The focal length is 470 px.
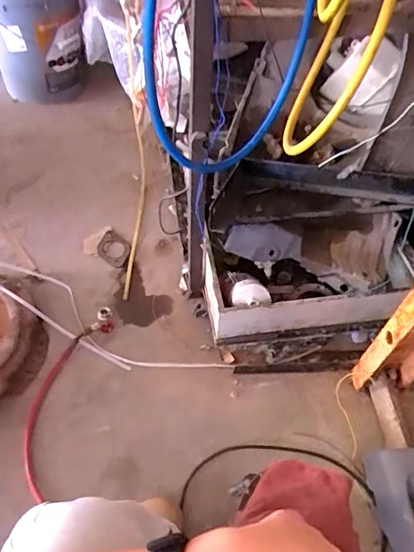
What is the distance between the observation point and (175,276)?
3.647 ft

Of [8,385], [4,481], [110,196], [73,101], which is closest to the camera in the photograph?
[4,481]

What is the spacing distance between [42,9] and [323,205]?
1057 mm

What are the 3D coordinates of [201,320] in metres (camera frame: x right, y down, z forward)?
(-0.012, 0.100, 1.041)

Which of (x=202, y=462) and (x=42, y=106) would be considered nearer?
(x=202, y=462)

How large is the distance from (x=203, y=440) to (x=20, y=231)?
686 mm

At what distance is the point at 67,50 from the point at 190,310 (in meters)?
0.939

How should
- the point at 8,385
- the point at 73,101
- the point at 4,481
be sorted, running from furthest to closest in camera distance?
the point at 73,101, the point at 8,385, the point at 4,481

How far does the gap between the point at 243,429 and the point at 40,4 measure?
1310 millimetres

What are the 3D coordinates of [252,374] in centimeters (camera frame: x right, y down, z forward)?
(9.2, 20.2, 96.9)

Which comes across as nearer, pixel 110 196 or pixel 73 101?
pixel 110 196

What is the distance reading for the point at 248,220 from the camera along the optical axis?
2.935 ft

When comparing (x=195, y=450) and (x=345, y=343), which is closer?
(x=195, y=450)

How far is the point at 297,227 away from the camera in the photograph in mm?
924

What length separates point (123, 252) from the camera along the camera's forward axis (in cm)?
115.7

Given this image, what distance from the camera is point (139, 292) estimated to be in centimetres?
109.7

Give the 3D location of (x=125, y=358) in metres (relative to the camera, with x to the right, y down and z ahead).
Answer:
(-0.172, 0.173, 0.981)

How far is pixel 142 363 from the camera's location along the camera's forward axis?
0.974 meters

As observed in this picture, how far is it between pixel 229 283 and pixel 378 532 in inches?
19.61

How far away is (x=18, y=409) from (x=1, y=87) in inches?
48.78

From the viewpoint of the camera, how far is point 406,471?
0.789 m

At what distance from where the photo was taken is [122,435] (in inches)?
34.75

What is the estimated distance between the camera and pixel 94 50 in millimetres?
1441
